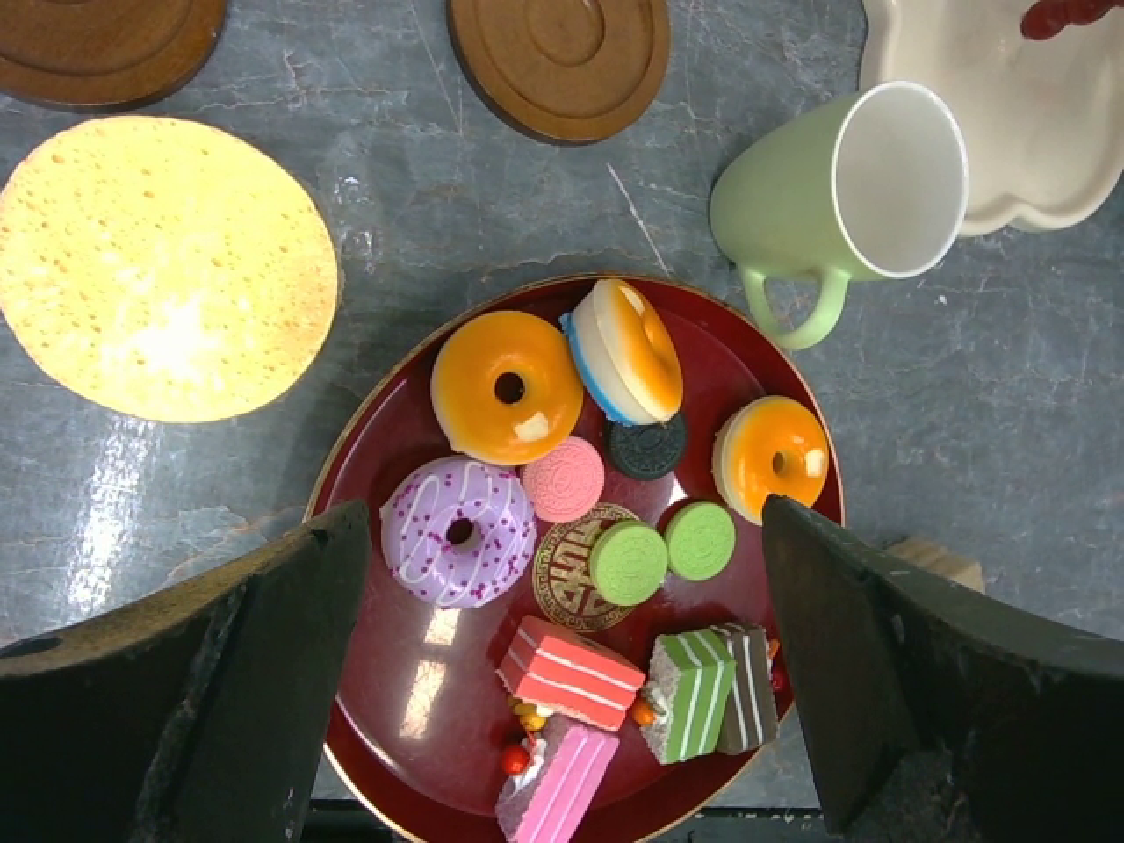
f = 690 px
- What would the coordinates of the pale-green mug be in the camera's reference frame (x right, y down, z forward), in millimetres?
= (144, -133, 325)
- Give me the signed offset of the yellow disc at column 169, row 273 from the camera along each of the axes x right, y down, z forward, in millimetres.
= (-140, -52, 238)
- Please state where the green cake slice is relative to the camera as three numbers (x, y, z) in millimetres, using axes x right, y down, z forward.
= (61, 124, 351)
